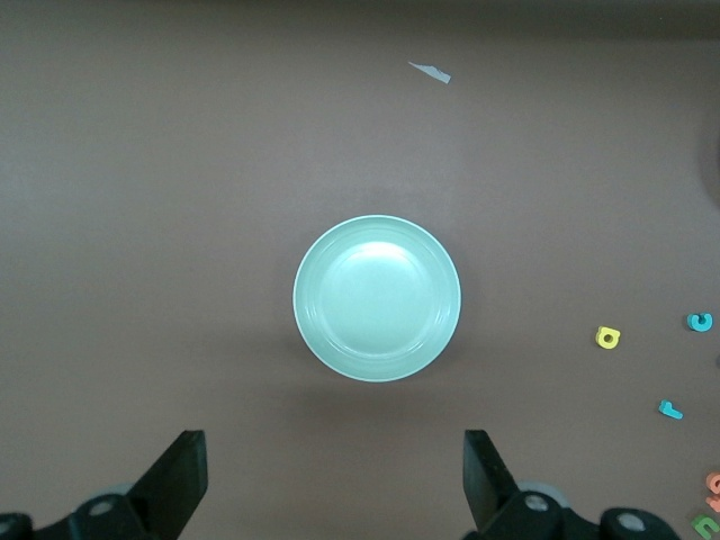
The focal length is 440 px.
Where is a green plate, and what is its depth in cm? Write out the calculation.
Pixel: (376, 295)
Edges: (318, 239), (435, 357)
Span in pixels = sqrt((435 - 318)**2 + (357 - 239)**2) = 166 px
Physical span ~ 19.7 cm
Distance from the camera = focal length * physical span / span in pixels = 440 * 19.7 / 166 = 52.2 cm
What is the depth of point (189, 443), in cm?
13.7
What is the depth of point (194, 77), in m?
0.538
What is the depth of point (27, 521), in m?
0.099
